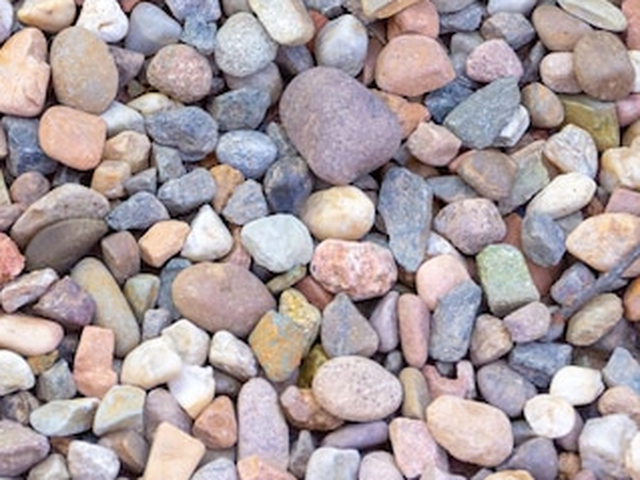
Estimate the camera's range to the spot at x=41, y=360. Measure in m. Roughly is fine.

0.67

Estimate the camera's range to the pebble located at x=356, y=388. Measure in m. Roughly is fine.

0.67

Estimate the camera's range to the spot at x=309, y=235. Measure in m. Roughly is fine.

0.70

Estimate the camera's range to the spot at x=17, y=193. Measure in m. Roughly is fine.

0.70

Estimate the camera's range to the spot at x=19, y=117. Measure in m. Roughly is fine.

0.71

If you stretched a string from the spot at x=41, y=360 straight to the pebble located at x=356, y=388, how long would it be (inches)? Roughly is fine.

4

